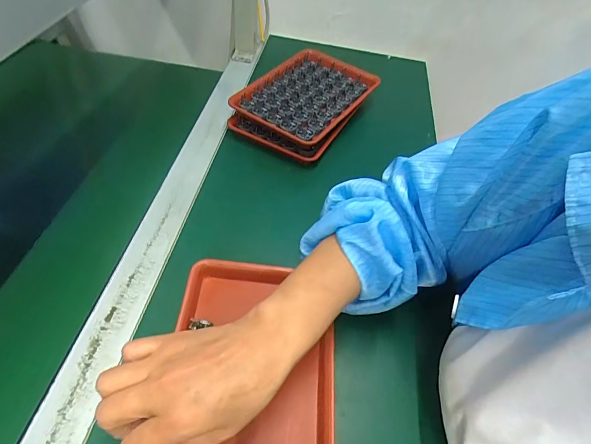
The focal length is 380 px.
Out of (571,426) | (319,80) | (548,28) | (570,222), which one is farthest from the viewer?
(548,28)

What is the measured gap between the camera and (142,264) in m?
0.43

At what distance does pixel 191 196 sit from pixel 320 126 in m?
0.22

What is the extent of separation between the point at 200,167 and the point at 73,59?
531 millimetres

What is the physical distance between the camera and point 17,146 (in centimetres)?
104.3

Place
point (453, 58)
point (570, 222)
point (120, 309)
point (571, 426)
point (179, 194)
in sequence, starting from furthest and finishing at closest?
point (453, 58), point (179, 194), point (120, 309), point (571, 426), point (570, 222)

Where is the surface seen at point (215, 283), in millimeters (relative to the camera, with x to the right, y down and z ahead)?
(-92, 71, 432)

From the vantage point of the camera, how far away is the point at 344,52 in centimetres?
83.0

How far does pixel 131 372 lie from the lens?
10.68 inches

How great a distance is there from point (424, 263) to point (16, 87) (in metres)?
1.06

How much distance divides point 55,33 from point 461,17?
3.001 ft

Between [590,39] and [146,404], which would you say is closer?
[146,404]

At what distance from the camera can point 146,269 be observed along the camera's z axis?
0.43 m

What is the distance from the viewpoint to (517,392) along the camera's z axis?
0.809 ft

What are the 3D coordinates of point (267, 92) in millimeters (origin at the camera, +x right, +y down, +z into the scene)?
(-44, -207, 602)

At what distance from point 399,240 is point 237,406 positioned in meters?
0.19

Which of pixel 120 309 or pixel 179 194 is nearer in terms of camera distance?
pixel 120 309

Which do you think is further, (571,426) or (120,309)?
(120,309)

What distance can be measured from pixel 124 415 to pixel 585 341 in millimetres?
289

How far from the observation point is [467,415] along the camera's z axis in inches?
10.86

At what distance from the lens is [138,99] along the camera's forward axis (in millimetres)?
912

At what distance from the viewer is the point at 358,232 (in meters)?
0.34

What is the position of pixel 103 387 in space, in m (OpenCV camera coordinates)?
(-0.136, 0.116, 0.266)
